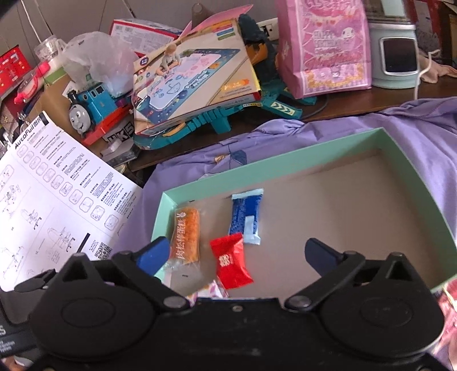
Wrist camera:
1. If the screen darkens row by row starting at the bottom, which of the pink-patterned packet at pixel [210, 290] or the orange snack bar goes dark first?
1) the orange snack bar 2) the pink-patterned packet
2
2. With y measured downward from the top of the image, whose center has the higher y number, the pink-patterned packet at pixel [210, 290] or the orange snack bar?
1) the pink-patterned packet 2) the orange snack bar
1
